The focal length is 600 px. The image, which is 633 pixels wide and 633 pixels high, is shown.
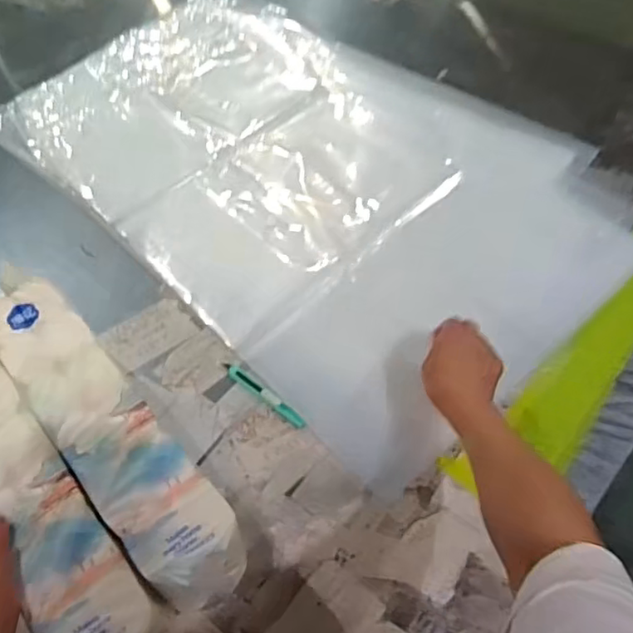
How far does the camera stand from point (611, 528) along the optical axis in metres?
1.56

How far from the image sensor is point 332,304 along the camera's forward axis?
769 mm

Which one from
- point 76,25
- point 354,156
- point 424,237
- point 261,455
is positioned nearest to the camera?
point 261,455

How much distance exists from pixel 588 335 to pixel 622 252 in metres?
0.14

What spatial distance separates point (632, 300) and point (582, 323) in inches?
3.10

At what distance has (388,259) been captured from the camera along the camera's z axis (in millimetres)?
796

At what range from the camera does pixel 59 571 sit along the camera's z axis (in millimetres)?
482

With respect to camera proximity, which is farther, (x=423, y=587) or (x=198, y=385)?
(x=198, y=385)

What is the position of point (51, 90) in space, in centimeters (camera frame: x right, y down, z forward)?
(-44.4, -37.8, 101.2)

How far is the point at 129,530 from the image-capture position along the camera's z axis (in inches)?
19.70

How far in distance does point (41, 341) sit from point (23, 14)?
2.902 feet

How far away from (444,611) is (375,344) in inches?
11.84

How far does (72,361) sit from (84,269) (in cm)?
27.4

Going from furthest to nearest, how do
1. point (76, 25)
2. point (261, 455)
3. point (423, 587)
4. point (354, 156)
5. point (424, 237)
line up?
point (76, 25) → point (354, 156) → point (424, 237) → point (261, 455) → point (423, 587)

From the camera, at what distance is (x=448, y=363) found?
618 millimetres

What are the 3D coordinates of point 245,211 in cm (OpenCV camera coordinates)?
(-10.2, -14.9, 86.8)

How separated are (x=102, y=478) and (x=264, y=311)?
12.63 inches

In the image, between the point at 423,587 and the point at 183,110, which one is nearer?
the point at 423,587

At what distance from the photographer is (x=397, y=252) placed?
2.631 feet

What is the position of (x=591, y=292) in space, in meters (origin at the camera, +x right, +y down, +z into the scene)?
(0.346, -0.028, 0.797)

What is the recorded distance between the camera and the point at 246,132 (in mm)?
972

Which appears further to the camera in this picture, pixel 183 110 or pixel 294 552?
pixel 183 110

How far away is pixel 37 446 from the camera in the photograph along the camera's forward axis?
0.55 metres
